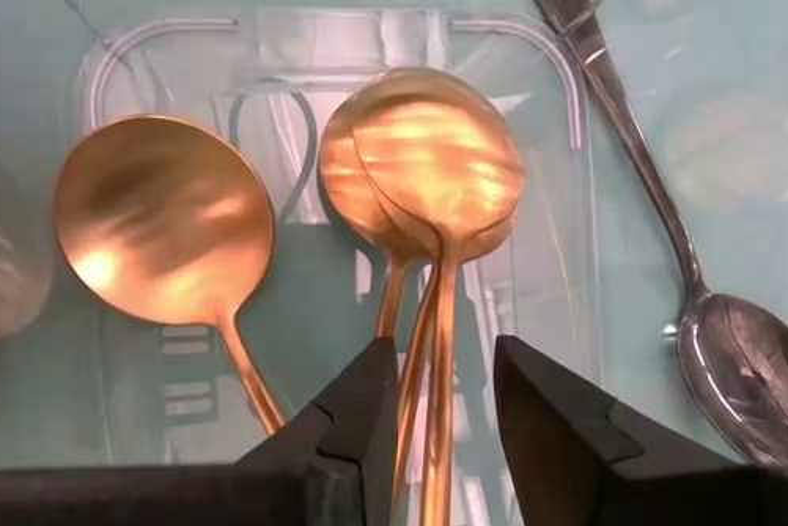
alignment offset from the gripper's centerline to the copper spoon @ <442, 162> - 0.2 inches to the right and 1.5 inches up
gripper advance needed to reach the copper spoon @ <442, 162> - 1.6 inches
the slim shiny utensil @ <165, 229> side-to-side offset relative to the gripper - 2.6 inches to the left
Image vertical correction to aim the gripper at the slim shiny utensil @ <165, 229> - Up
gripper advance to level with the slim shiny utensil @ <165, 229> - 1.0 inches
